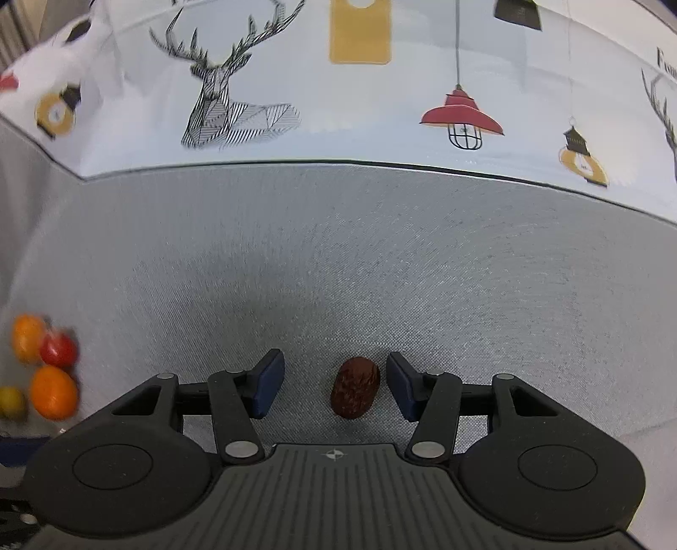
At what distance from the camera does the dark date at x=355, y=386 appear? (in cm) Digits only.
14.6
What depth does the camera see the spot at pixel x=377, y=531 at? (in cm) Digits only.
3.8
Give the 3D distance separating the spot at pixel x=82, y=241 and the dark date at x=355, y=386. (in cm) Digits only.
26.8
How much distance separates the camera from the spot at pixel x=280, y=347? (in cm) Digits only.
17.0
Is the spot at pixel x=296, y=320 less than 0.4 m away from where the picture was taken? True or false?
true
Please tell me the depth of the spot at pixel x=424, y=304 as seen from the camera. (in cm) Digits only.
17.8
